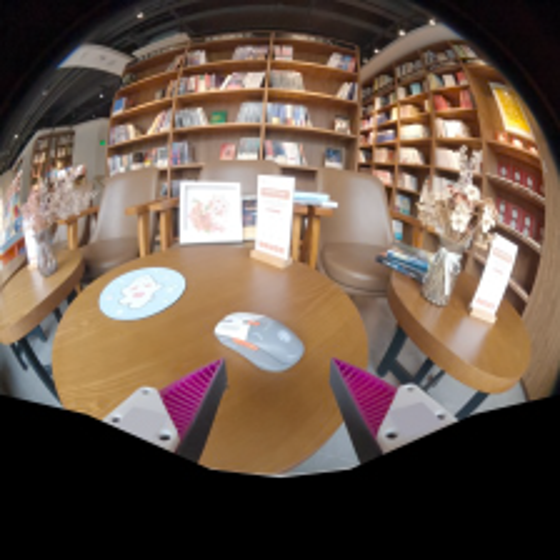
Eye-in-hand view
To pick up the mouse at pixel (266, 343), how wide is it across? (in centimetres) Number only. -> 6.1
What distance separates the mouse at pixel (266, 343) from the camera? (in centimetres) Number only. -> 26.9
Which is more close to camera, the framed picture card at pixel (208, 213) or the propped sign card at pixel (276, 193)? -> propped sign card
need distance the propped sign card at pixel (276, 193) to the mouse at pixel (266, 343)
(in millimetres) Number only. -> 351
